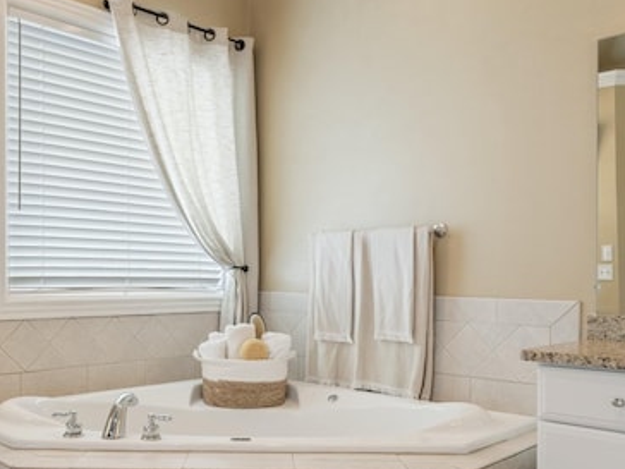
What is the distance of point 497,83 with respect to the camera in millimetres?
2717

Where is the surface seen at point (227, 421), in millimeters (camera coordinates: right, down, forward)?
(-357, 785, 2683)

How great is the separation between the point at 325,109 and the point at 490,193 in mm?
979

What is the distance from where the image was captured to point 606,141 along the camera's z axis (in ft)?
7.99

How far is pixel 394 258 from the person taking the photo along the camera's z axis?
289 cm

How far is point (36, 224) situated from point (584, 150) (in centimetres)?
218

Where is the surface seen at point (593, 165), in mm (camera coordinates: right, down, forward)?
(978, -235, 2456)

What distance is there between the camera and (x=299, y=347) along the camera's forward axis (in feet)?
10.9

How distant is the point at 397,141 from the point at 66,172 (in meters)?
1.49

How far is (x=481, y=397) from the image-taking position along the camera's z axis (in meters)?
2.67

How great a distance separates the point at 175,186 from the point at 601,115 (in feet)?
5.95

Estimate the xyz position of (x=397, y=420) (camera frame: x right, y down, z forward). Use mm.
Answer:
(333, 736, 2601)

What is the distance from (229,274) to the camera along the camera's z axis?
3.38 m

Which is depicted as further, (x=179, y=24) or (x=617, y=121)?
(x=179, y=24)

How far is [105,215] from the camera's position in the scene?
3031 mm

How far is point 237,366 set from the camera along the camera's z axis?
2728mm

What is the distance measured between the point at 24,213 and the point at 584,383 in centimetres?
220

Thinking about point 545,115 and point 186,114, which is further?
point 186,114

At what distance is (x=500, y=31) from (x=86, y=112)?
1.80 metres

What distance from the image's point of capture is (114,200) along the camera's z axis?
3075 mm

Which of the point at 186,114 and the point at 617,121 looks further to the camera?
the point at 186,114
